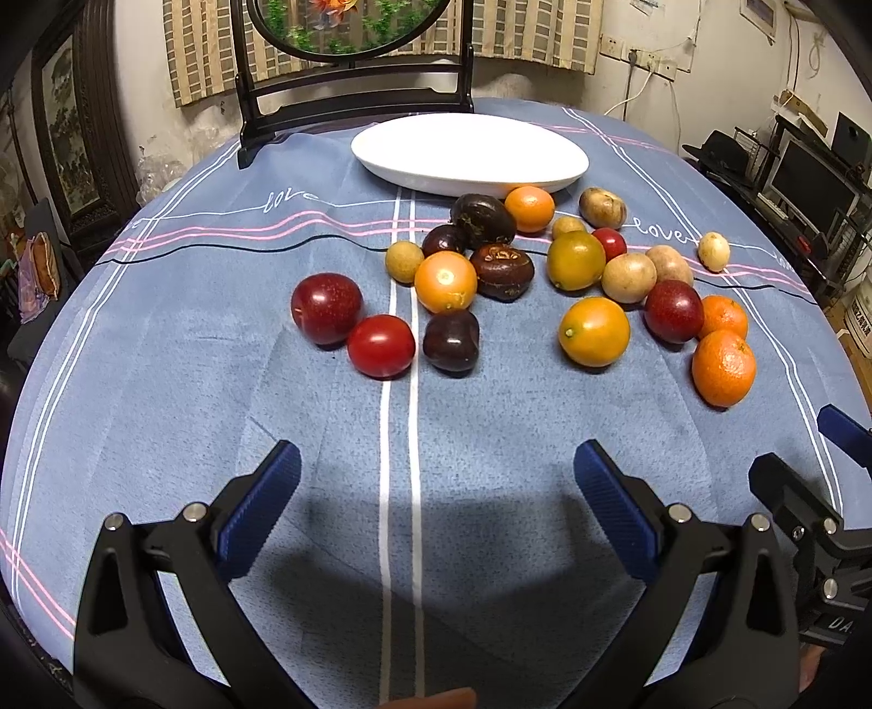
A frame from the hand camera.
Prompt: If we want the red tomato @ (x=382, y=341) and the small orange @ (x=531, y=205) less likely to touch, which way should the red tomato @ (x=382, y=341) be nudged sideways in the picture, right or left?
A: left
B: right
Response: A

Prompt: Which side of the small orange @ (x=531, y=205) would I tap, right or left as seen in the image, to move it farther from the red tomato @ (x=382, y=341)?
A: right
B: left
Response: B

Prompt: Using the usual image convention with the origin at the top-left corner, which has a smaller row index: the small orange @ (x=531, y=205) or the red tomato @ (x=382, y=341)?
A: the red tomato
B: the small orange
Response: B

